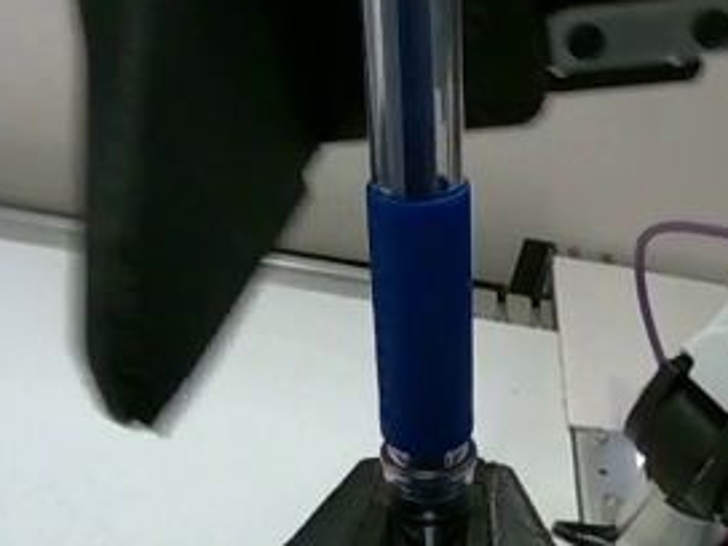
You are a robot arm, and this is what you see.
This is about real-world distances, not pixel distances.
Input: Estimate the distance that separates the spot at [424, 175] and the spot at [295, 392].
Output: 644 mm
Input: Estimate the distance that separates the spot at [563, 65] and the spot at [485, 370].
Output: 626 mm
Input: Estimate the distance that separates the spot at [536, 397] and the spot at [135, 357].
Output: 673 mm
Input: Please report the distance between the lens and the spot at [135, 357].
Output: 123 mm
